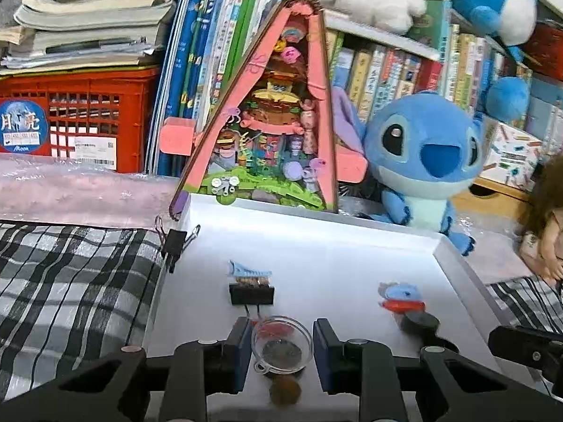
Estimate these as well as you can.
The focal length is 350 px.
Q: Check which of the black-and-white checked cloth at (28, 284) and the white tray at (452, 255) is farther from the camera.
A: The white tray
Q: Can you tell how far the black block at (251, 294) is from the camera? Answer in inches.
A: Approximately 10.6 in
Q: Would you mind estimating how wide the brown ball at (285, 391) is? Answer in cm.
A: Approximately 2.0 cm
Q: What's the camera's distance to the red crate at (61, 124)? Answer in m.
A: Approximately 0.363 m
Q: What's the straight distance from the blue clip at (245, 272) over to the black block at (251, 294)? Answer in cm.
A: Approximately 2.7 cm
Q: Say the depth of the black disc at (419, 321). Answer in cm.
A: Approximately 28.1 cm
